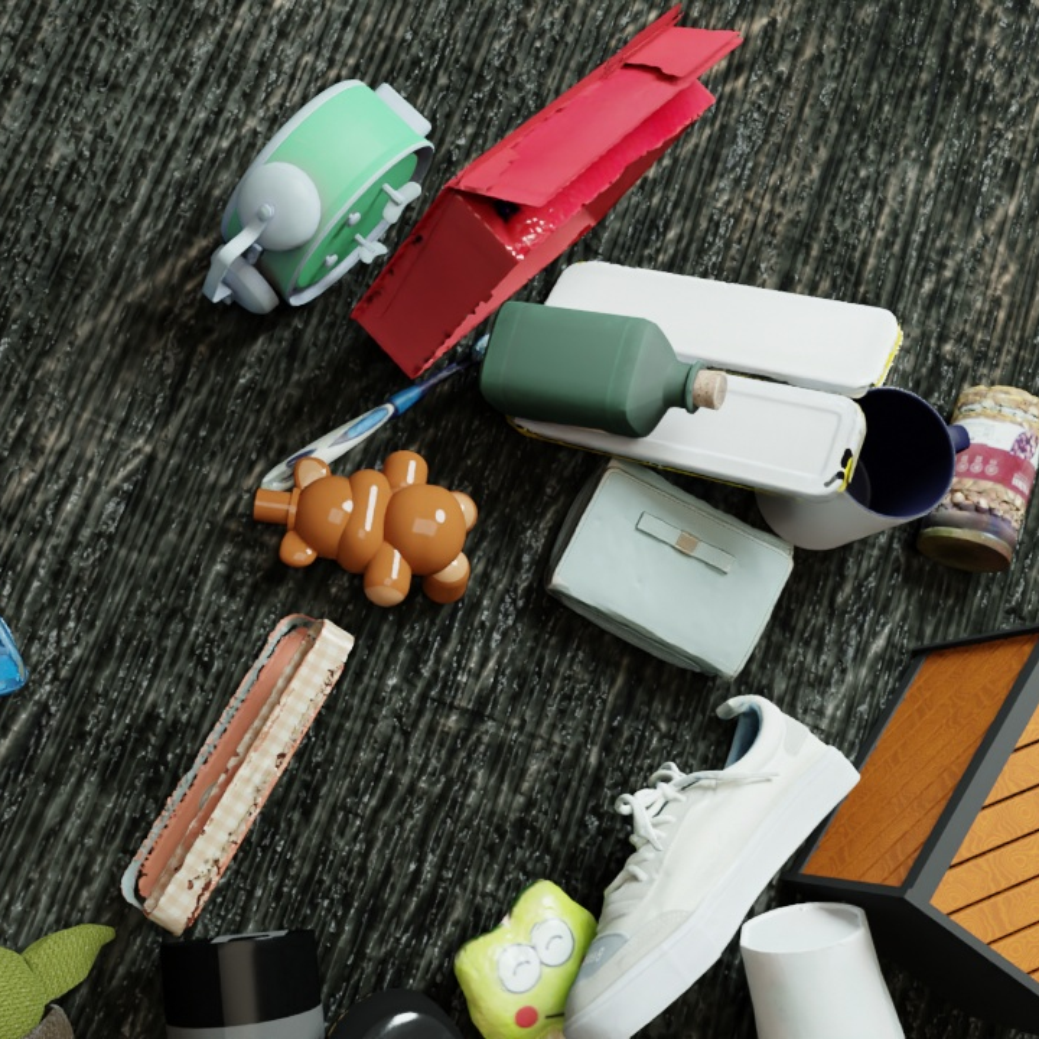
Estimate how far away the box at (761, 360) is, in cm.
77.7
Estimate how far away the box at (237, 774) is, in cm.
72.5
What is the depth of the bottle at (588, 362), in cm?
74.7
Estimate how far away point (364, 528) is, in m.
0.739
